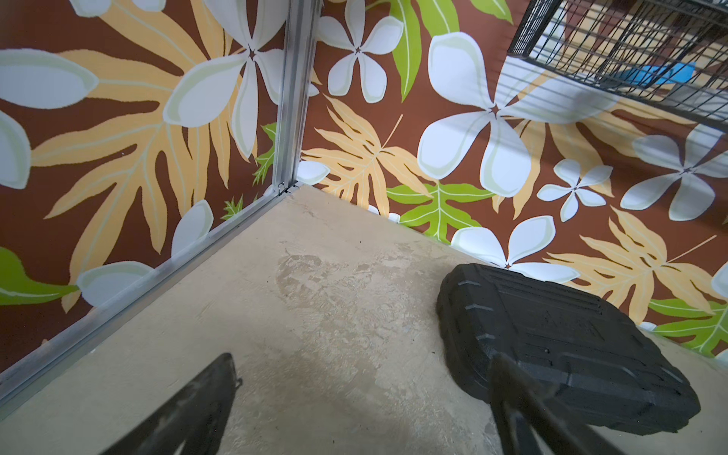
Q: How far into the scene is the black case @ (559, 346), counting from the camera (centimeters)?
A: 25 cm
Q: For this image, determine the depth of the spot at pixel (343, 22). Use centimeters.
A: 40 cm
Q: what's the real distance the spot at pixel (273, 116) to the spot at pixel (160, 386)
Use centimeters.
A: 38 cm
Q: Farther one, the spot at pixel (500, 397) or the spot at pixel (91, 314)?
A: the spot at pixel (91, 314)
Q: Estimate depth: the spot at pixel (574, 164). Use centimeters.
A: 39 cm
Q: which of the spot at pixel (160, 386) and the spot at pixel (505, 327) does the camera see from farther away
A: the spot at pixel (505, 327)
